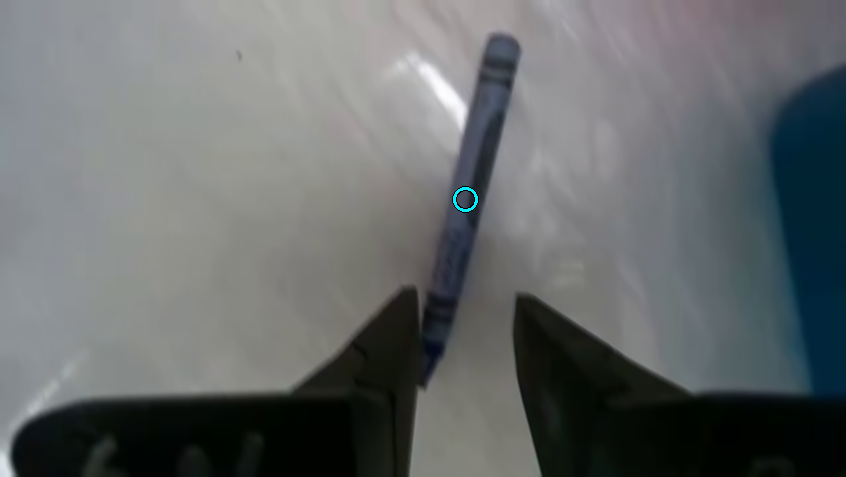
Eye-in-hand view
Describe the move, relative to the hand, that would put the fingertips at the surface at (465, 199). Left 1 mm, then up 27 mm, then forward 8 mm.
